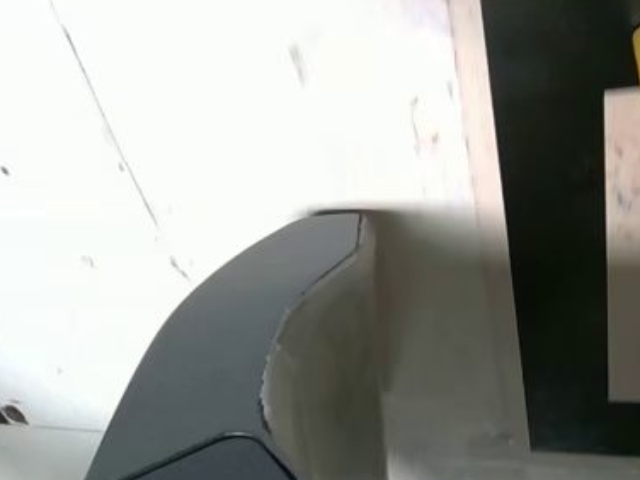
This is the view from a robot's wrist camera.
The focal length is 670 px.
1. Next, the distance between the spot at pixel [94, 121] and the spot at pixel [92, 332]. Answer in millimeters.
65mm
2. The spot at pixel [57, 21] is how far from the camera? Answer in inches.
5.2in
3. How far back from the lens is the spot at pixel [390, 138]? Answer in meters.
0.124m
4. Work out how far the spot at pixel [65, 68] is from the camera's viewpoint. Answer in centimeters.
13.9cm
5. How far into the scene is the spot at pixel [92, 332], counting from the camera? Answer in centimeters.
18.3cm
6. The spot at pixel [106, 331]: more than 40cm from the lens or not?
nope
